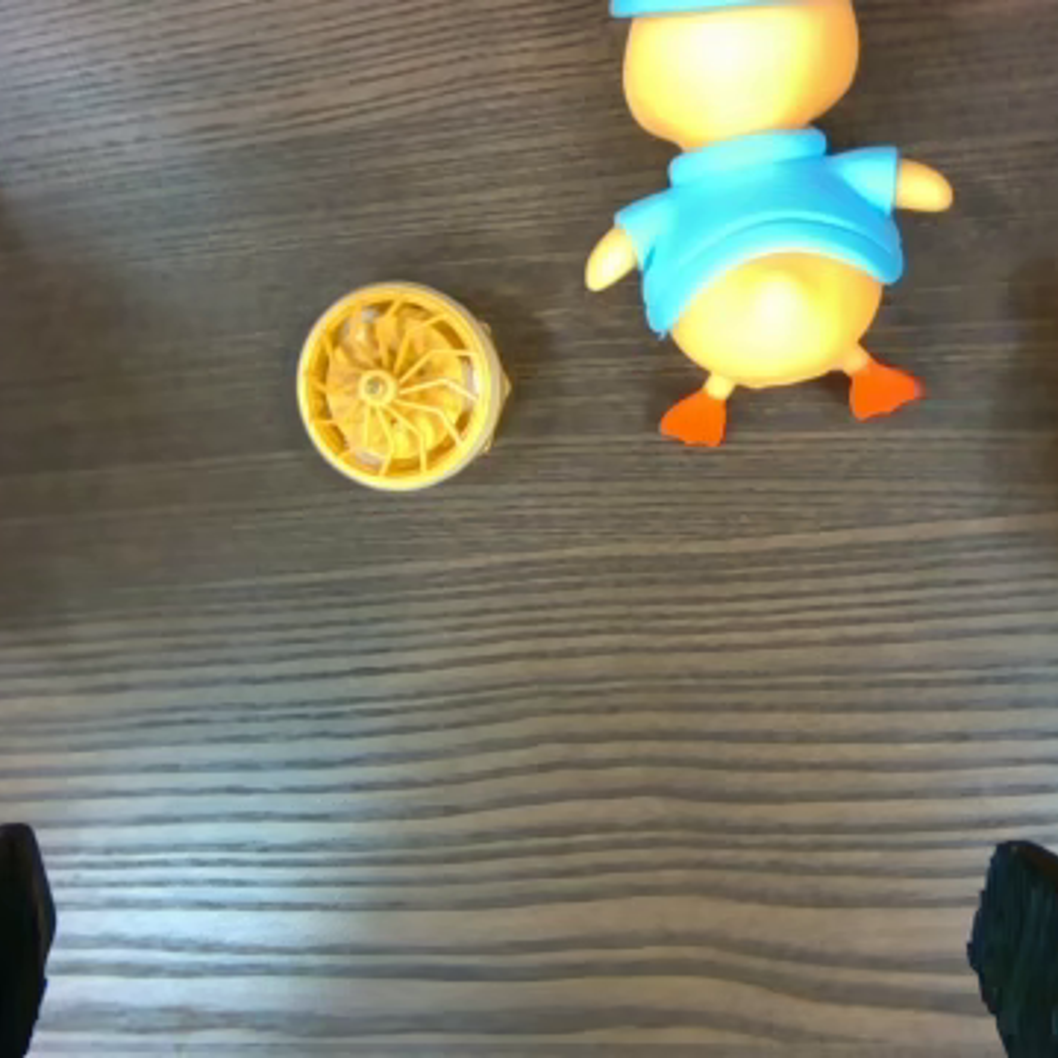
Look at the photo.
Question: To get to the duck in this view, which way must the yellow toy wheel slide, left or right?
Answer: Right.

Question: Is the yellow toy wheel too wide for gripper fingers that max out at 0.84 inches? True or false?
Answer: True.

